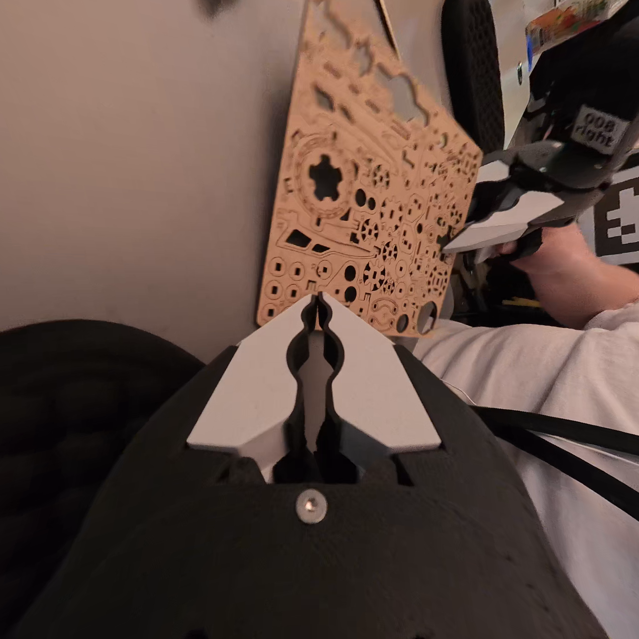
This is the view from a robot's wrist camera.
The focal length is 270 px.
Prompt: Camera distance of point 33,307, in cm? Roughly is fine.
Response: 8 centimeters

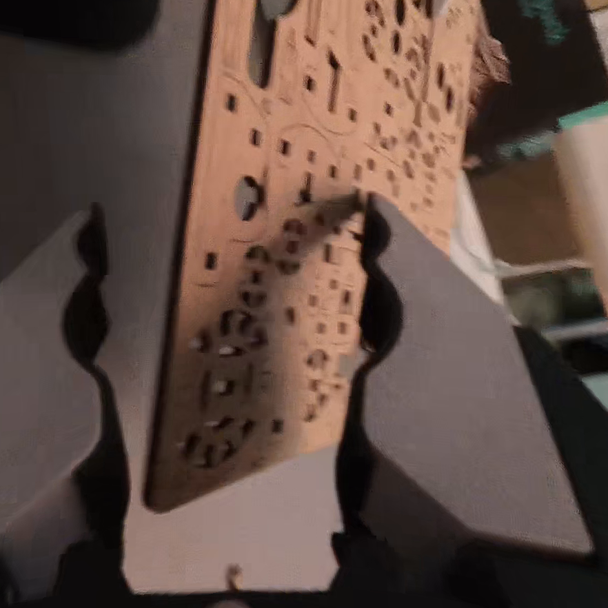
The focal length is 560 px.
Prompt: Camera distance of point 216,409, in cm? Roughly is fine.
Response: 11 centimeters

